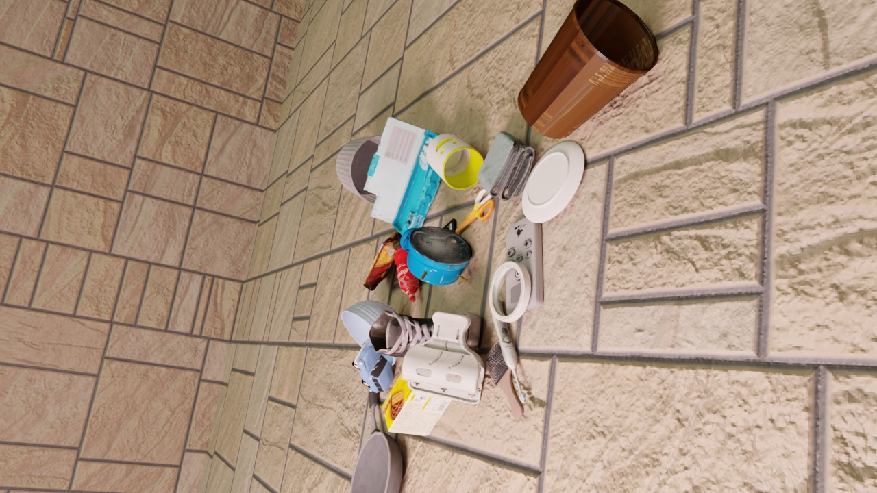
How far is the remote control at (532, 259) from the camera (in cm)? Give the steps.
Edges: (527, 219), (526, 309)
Physical size parallel to the image plane ≈ 14.0 cm
Apparent size = sqrt((527 - 526)^2 + (309 - 219)^2) = 90 px
Focal length ≈ 630 px
Depth = focal length * physical size / apparent size = 630 * 14.0 / 90 = 98.0 cm
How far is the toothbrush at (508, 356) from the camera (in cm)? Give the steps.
Edges: (495, 318), (525, 403)
Physical size parallel to the image plane ≈ 13.6 cm
Apparent size = sqrt((525 - 495)^2 + (403 - 318)^2) = 90 px
Depth = focal length * physical size / apparent size = 630 * 13.6 / 90 = 95.2 cm
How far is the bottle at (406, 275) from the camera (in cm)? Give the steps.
Edges: (395, 251), (415, 300)
Physical size parallel to the image plane ≈ 11.0 cm
Apparent size = sqrt((415 - 395)^2 + (300 - 251)^2) = 53 px
Depth = focal length * physical size / apparent size = 630 * 11.0 / 53 = 130.8 cm
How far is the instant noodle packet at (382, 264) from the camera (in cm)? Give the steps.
Edges: (398, 232), (369, 290)
Physical size parallel to the image plane ≈ 14.4 cm
Apparent size = sqrt((398 - 369)^2 + (290 - 232)^2) = 65 px
Depth = focal length * physical size / apparent size = 630 * 14.4 / 65 = 139.6 cm
